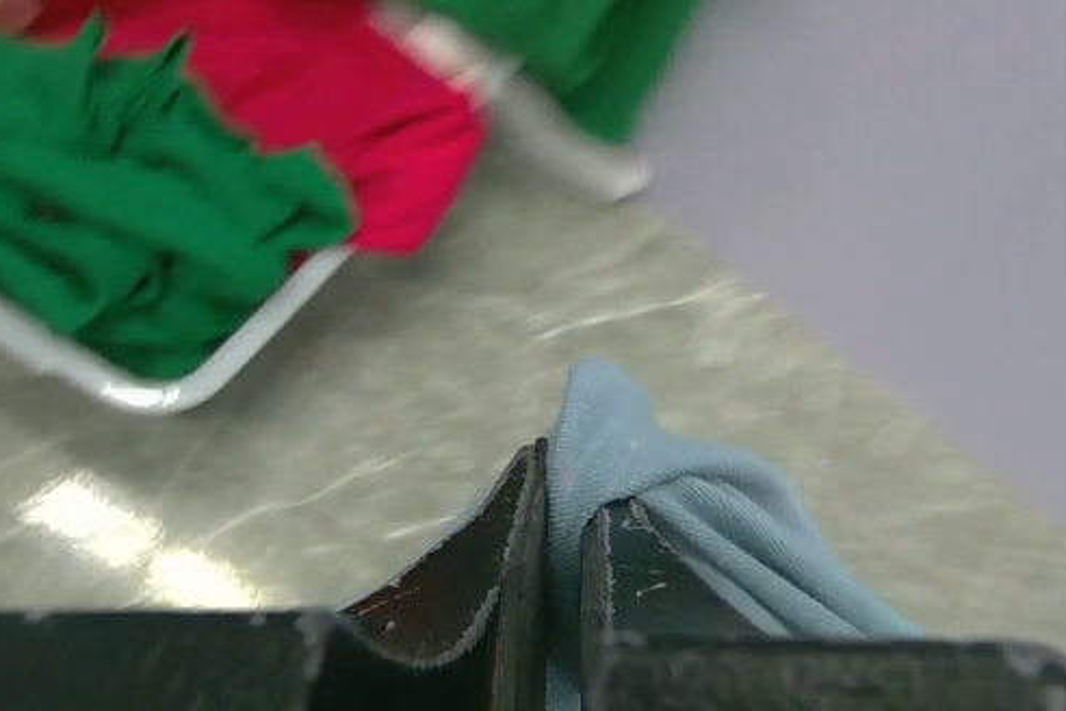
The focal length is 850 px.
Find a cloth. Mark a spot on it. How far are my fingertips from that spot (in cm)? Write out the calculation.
Where the fingertips would meet: pixel (576, 470), depth ≈ 14.9 cm
Cloth: pixel (85, 181), depth ≈ 38.2 cm
Forward = object depth − fingertip depth = 38.2 − 14.9 = 23.3 cm
Right of the fingertips ≈ -23.2 cm
Down from the fingertips ≈ -10.3 cm
Distance = √(forward² + right² + down²) = √(23.3² + (-23.2)² + (-10.3)²) = 34.5 cm
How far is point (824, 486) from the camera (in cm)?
66.8
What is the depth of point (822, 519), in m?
0.66
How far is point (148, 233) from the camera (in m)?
0.39
